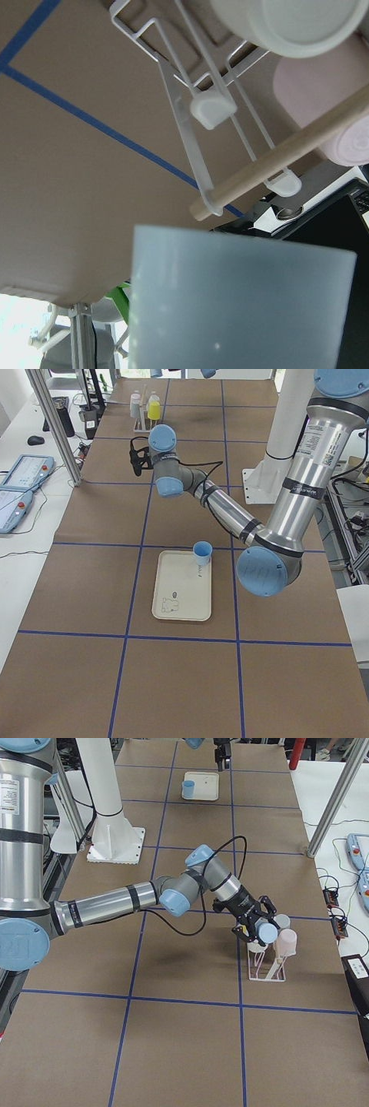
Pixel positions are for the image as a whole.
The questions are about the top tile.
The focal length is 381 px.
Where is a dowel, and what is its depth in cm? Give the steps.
Position in the image: (315, 136)
Edges: (325, 113), (338, 132)
Size in pixels = sqrt((338 - 325)^2 + (132 - 113)^2) = 23 px
True size: about 1.3 cm
Depth = focal length * true size / size in pixels = 381 * 1.3 / 23 = 21.5 cm
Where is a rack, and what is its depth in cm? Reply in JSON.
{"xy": [212, 110], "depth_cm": 20.4}
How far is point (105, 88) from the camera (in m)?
0.366
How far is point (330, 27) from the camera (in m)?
0.172
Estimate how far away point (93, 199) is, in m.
0.498
